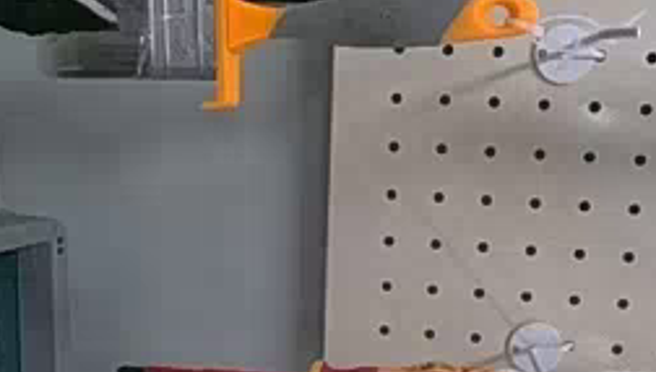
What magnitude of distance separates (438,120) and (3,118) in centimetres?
31.1

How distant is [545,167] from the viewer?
1.082 feet

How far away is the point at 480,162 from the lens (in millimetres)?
338

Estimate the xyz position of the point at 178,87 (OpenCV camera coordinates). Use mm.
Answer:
(-100, -67, 403)

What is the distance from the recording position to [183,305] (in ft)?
1.366

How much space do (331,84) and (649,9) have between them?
7.44 inches

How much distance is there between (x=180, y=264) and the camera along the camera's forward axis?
41.4 centimetres

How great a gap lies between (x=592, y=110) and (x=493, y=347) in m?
0.157

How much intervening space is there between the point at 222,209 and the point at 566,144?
0.232 m

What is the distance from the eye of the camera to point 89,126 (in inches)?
16.46

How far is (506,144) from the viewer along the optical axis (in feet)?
1.096

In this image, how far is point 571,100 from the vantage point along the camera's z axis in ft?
1.066

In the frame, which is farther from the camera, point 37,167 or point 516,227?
point 37,167

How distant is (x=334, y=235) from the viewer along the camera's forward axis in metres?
0.359

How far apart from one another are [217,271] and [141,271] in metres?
0.057

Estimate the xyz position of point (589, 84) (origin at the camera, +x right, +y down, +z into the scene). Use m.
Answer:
(0.153, -0.060, 0.322)

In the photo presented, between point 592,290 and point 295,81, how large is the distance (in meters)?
0.232

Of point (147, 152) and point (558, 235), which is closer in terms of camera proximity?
point (558, 235)

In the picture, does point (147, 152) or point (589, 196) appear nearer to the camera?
point (589, 196)

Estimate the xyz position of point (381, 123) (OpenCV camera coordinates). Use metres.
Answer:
(0.034, -0.038, 0.349)

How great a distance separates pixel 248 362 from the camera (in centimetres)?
41.0
